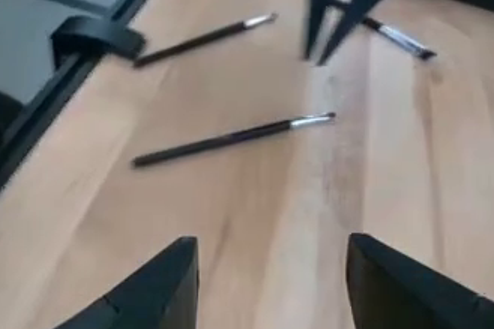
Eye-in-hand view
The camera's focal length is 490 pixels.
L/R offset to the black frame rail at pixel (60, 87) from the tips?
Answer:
left by 0.115 meters
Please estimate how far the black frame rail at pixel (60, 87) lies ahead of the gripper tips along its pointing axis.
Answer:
approx. 0.213 meters
